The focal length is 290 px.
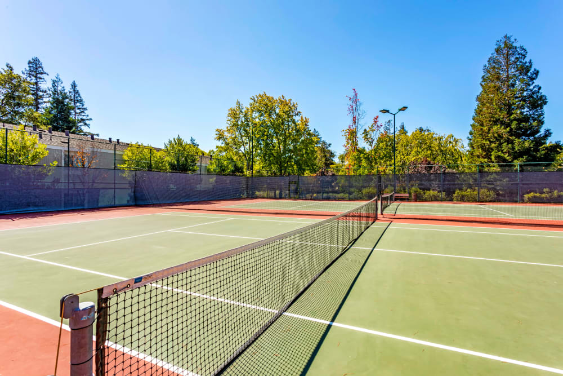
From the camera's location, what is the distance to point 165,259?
669cm

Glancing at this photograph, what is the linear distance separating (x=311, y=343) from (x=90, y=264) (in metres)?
5.44

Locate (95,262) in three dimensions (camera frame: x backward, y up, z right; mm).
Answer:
(-6387, -1675, -4149)

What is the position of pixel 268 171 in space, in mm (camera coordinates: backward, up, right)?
(-37531, 2146, -1739)

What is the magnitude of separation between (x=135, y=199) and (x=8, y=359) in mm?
21585

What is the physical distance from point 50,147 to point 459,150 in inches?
1988

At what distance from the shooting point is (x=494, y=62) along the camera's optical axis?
1278 inches

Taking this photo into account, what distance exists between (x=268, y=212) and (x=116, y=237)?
881 cm

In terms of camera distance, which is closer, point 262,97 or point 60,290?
point 60,290

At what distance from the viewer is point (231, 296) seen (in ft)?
14.5

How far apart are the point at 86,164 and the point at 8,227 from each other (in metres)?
15.8

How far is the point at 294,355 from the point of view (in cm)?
296

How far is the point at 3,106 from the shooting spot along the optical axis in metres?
31.2

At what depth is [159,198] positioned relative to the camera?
23.9 m

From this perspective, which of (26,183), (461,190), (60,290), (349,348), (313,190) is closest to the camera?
(349,348)

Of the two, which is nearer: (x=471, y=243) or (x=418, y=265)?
(x=418, y=265)

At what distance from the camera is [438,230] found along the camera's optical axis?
10719 millimetres

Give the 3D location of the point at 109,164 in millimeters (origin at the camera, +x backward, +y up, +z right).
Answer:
(-35125, 2840, -21158)

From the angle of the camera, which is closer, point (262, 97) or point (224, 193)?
point (224, 193)

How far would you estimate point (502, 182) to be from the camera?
2267cm

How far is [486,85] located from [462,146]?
1059 centimetres

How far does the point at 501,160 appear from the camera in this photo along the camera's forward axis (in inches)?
1168

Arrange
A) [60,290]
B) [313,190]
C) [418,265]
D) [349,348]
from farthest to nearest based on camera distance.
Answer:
[313,190], [418,265], [60,290], [349,348]
